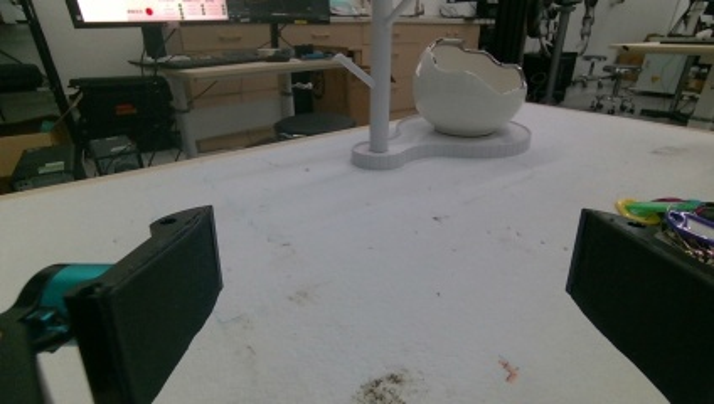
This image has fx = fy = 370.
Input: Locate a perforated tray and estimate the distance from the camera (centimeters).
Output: I can't tell, because I don't see any perforated tray.
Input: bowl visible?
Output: yes
